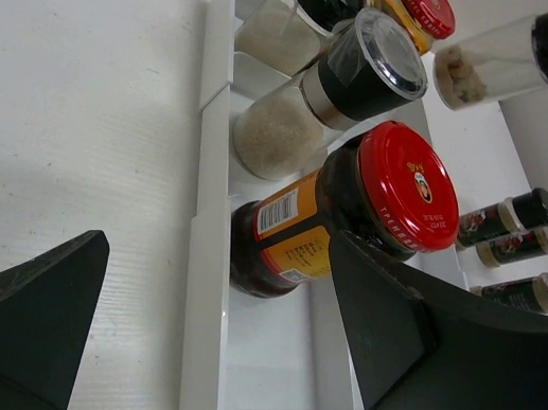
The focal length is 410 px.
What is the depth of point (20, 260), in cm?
21.3
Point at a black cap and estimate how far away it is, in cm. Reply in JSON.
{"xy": [535, 207], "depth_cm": 39.6}
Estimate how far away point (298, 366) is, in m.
0.28
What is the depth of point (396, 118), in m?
0.49
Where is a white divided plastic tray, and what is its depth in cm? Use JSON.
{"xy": [266, 376], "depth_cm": 26.8}
